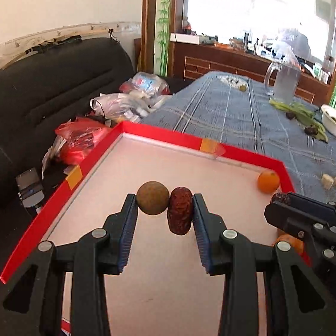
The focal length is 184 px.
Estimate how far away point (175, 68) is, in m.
1.289
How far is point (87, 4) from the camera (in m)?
0.871
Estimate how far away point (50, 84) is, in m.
0.708
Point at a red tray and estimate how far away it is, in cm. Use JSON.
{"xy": [93, 165], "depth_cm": 21.7}
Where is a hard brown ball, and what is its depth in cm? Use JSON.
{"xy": [152, 198], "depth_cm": 10.7}
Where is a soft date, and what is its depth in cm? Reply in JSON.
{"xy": [180, 215], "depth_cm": 10.4}
